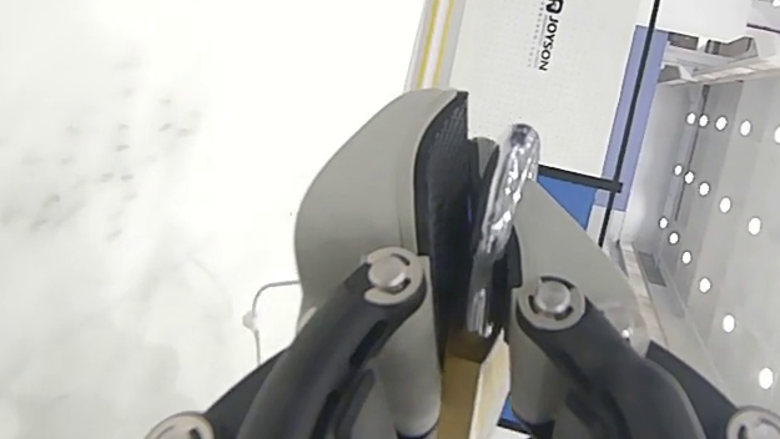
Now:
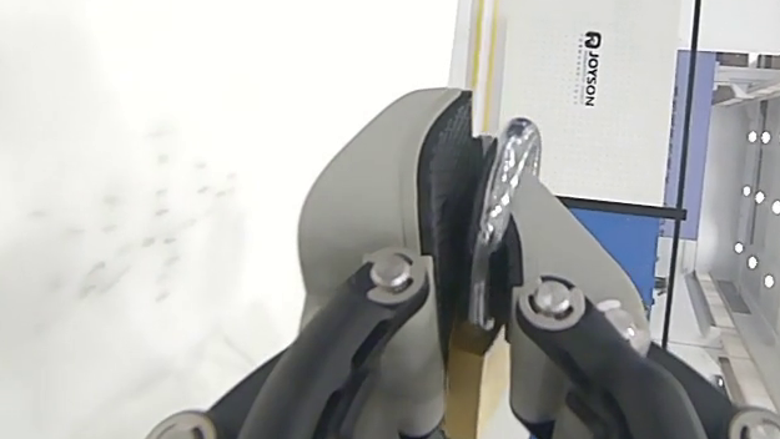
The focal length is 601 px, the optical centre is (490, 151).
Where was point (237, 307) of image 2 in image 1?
[189, 248]
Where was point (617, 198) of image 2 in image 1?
[557, 165]
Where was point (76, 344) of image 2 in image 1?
[24, 278]
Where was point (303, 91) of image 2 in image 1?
[277, 31]
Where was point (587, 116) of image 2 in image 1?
[538, 80]
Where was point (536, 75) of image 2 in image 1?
[493, 33]
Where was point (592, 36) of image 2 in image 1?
[554, 1]
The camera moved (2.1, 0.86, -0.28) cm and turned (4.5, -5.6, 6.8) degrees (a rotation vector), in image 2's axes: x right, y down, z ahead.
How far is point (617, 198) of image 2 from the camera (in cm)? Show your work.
Match in image 1: (557, 165)
Lens distortion: small
Without the rotation = (557, 165) rotated by (-4.5, 5.6, -6.8) degrees = (622, 201)
Shift in x = 622 − 617 = 5 px, too small to triangulate
Depth by eye ≈ 315.0 cm
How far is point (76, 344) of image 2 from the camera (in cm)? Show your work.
Match in image 1: (24, 278)
Lens distortion: too large to triangulate
Depth by eye ≈ 26.0 cm
